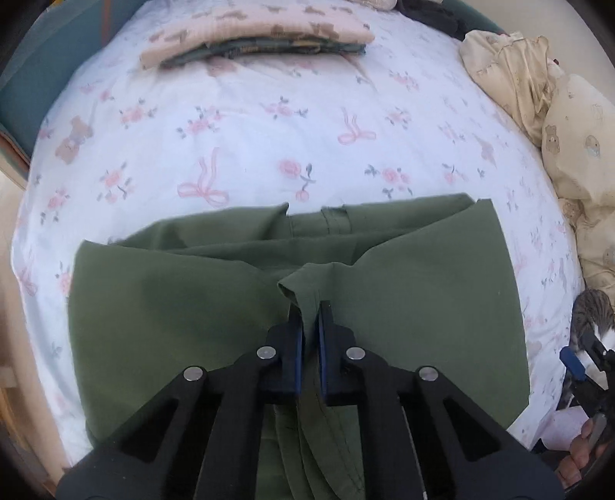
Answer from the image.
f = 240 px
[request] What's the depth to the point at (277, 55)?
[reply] It's 25.5 centimeters away.
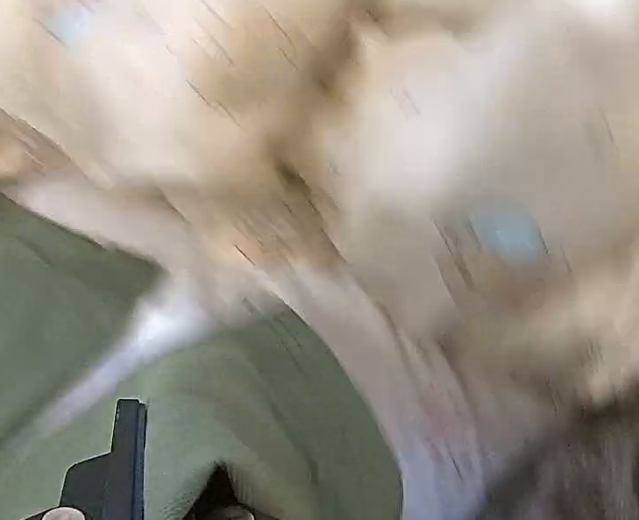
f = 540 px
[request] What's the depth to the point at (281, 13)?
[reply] It's 23.7 centimeters away.
